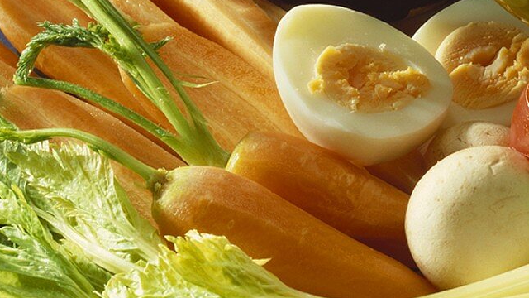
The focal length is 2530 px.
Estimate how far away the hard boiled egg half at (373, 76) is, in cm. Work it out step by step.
Endpoints: (275, 83), (451, 84)
Physical size ≈ 4.8 cm
Size in the image = √((451 - 275)² + (84 - 83)²) = 176 px
Distance = focal length × physical size / size in the image = 2530 × 4.8 / 176 = 69.0 cm
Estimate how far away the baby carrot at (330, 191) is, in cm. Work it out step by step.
Endpoints: (231, 153), (409, 252)
Physical size ≈ 5.5 cm
Size in the image = √((409 - 231)² + (252 - 153)²) = 204 px
Distance = focal length × physical size / size in the image = 2530 × 5.5 / 204 = 68.2 cm
